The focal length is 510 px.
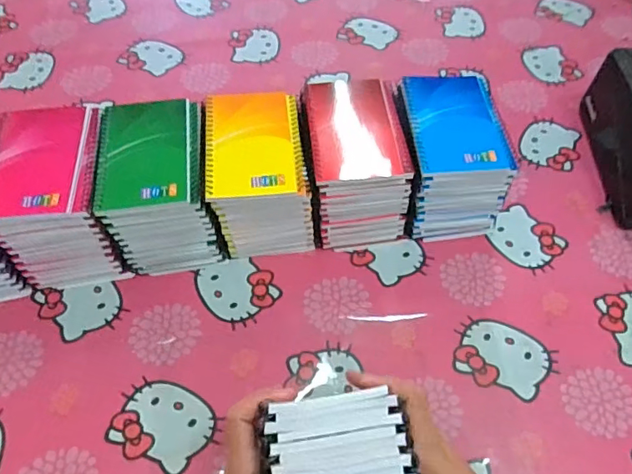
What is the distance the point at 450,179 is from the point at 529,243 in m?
0.144

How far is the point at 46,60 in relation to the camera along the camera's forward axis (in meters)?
0.721

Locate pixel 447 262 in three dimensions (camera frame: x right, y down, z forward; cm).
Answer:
(14.1, 2.7, 54.5)

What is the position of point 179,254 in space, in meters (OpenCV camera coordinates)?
(-0.136, 0.017, 0.510)

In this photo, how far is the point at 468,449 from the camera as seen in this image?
0.439 m

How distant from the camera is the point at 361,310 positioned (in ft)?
1.685

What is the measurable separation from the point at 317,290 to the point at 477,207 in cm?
18.5

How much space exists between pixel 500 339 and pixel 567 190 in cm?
22.0

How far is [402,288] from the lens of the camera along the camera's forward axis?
20.80 inches

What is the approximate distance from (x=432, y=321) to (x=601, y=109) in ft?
1.154

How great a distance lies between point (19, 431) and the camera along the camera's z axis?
44.7cm

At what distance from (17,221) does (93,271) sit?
0.304 feet

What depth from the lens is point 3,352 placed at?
48.2 cm

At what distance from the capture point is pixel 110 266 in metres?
0.510

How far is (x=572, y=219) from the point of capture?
57.6cm

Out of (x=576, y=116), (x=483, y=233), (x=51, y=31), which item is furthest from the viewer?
(x=51, y=31)

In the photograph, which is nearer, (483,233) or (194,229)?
(194,229)

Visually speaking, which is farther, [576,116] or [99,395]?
[576,116]

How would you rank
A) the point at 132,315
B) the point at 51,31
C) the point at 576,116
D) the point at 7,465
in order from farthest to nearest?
the point at 51,31 > the point at 576,116 > the point at 132,315 > the point at 7,465

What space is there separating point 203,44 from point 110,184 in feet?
1.240

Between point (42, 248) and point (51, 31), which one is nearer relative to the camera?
point (42, 248)

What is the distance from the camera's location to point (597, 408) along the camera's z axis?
1.520 ft

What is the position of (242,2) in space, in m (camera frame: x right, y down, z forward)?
(-0.116, -0.371, 0.804)
